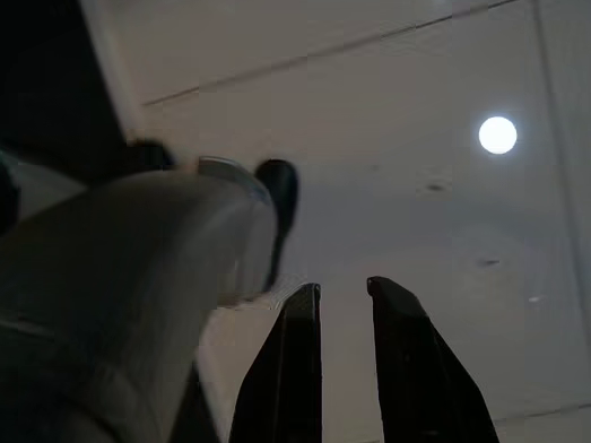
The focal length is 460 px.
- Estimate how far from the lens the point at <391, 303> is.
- 9.2 cm
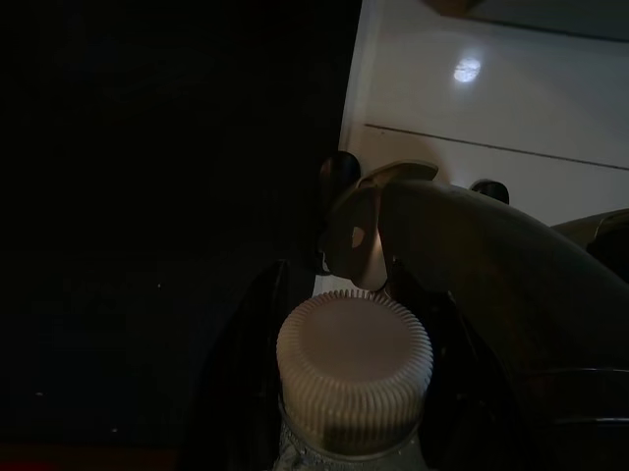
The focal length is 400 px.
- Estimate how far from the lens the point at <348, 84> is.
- 57.2 cm
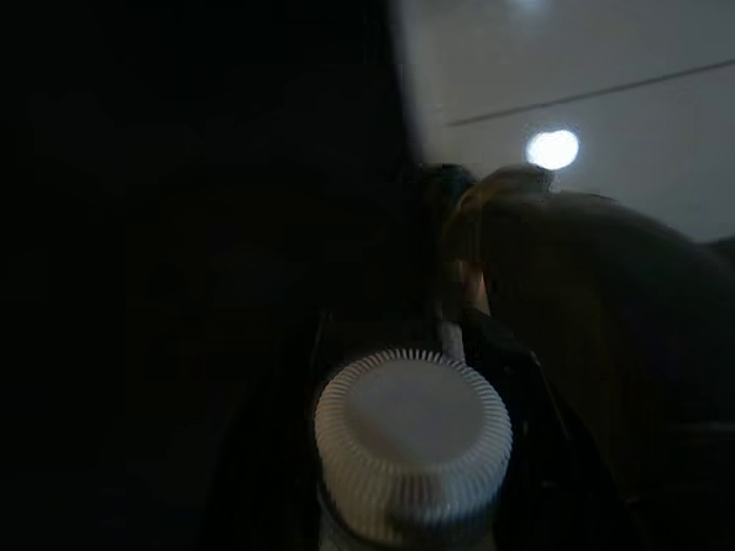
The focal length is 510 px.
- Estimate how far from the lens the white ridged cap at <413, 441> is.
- 6.6 cm
